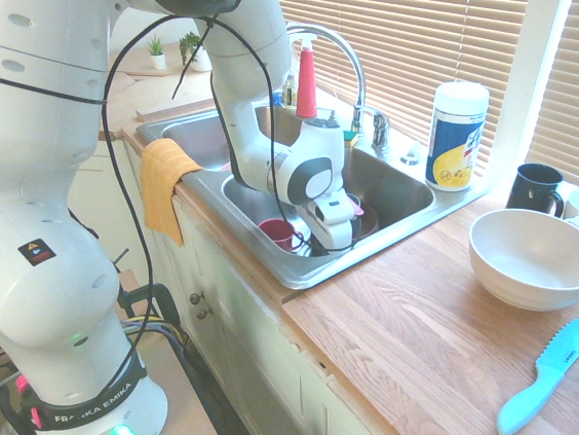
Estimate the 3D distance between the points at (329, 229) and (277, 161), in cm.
16.8
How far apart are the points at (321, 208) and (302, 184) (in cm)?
10.8
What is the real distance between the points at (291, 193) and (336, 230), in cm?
13.8
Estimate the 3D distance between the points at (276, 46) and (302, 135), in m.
0.219
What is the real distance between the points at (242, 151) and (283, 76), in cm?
20.4
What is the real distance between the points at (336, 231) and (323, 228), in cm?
5.2
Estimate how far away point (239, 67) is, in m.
0.506
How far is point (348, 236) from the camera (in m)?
0.790
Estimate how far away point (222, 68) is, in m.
0.520
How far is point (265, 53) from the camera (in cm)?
49.9
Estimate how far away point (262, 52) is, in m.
0.496
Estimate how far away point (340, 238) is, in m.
0.782
